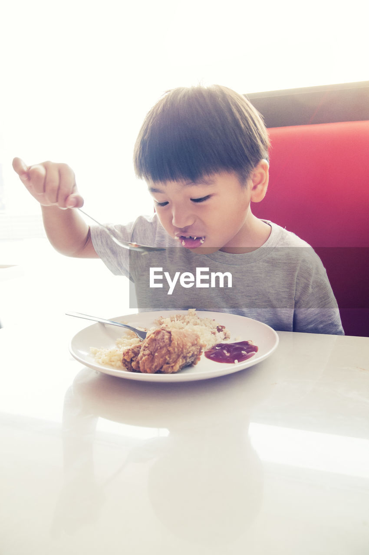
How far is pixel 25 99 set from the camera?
3.53 metres

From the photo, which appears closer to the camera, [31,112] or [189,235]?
[189,235]

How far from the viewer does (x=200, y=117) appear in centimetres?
82

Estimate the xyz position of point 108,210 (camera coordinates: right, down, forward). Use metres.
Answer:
(-0.74, -0.65, 3.46)

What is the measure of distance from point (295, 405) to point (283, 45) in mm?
2599

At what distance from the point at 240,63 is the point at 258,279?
2.07 metres

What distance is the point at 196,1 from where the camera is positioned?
8.52 ft

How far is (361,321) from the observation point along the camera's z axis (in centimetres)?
116

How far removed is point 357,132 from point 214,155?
0.58 meters

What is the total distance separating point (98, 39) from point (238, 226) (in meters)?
2.94

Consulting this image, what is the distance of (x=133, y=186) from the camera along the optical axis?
10.7 ft

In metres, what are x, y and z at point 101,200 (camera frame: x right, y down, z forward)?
(-0.81, -0.76, 3.47)

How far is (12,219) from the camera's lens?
165 inches

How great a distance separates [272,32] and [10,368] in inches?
106

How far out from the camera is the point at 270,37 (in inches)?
93.9

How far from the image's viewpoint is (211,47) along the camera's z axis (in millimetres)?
2564

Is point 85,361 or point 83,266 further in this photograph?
point 83,266

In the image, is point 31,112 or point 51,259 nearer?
point 31,112

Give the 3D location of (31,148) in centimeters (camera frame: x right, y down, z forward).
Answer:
(-157, -133, 365)

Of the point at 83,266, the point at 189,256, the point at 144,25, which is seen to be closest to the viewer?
the point at 189,256

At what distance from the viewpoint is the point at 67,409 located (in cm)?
43

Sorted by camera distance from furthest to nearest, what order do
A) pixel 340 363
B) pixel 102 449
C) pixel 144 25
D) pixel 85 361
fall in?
pixel 144 25
pixel 340 363
pixel 85 361
pixel 102 449

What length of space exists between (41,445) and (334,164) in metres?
1.10
